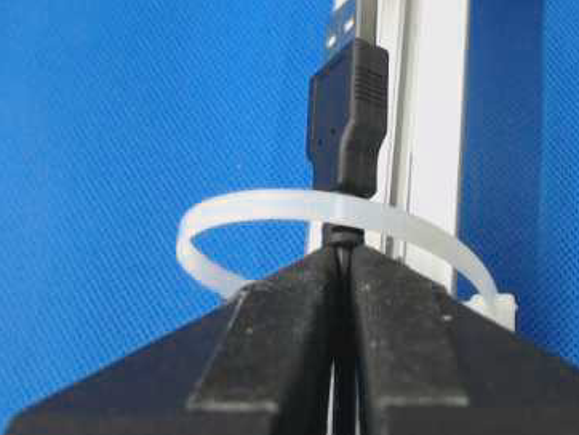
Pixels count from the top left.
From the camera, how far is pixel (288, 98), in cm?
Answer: 24.2 centimeters or so.
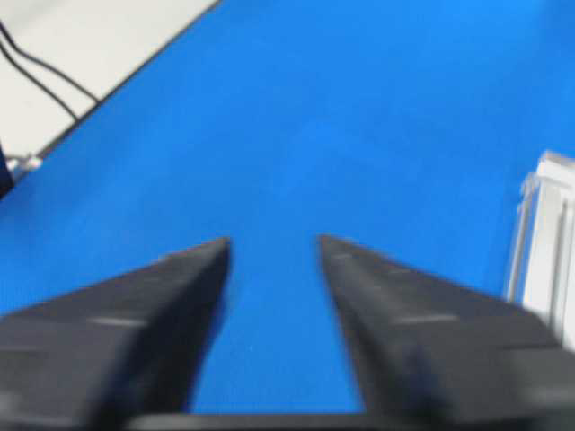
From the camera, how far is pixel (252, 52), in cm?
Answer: 39.3 centimeters or so.
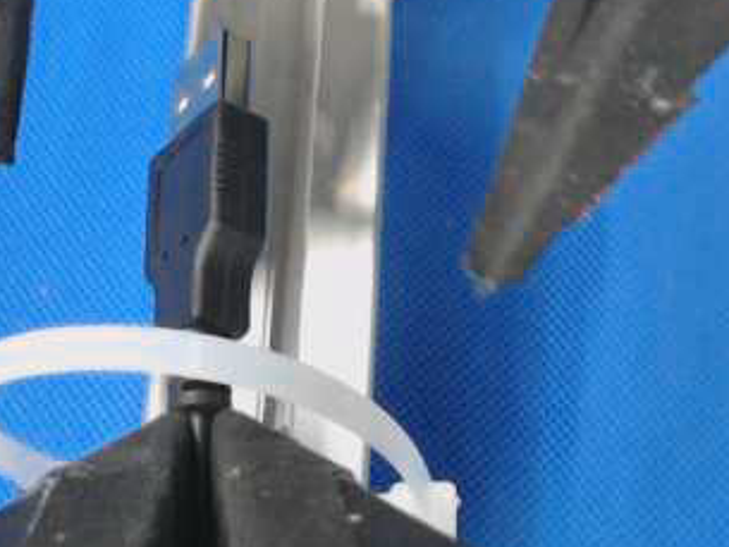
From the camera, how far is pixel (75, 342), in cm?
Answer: 13.4 centimeters or so.
